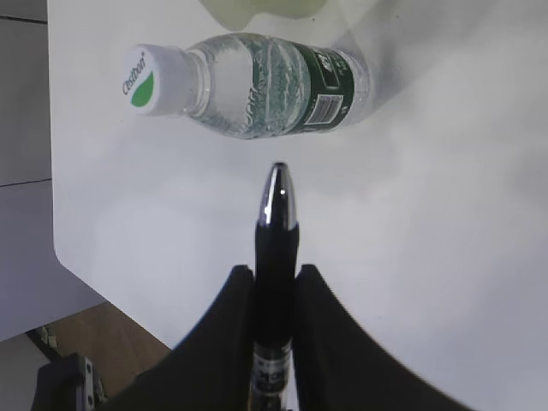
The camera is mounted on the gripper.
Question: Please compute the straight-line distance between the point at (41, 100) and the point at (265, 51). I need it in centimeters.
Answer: 114.6 cm.

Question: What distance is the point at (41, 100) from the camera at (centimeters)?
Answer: 115.9 cm.

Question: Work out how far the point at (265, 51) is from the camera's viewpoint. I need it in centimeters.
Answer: 22.0 cm.

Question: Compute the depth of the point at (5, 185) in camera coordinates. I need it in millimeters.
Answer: 1124 mm.

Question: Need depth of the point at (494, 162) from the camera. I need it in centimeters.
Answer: 26.3 cm.

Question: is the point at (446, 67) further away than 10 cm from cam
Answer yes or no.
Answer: Yes.

